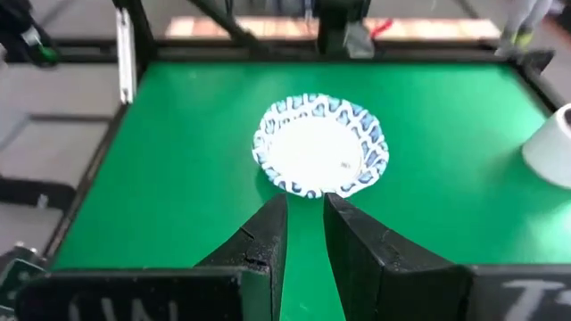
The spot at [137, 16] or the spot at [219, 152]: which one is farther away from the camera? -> spot at [137, 16]
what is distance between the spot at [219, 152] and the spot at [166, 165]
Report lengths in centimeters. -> 7.9
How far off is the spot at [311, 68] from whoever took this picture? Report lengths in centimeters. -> 58.4
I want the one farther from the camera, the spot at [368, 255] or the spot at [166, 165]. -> spot at [166, 165]
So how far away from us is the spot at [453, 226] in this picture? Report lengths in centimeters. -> 36.8
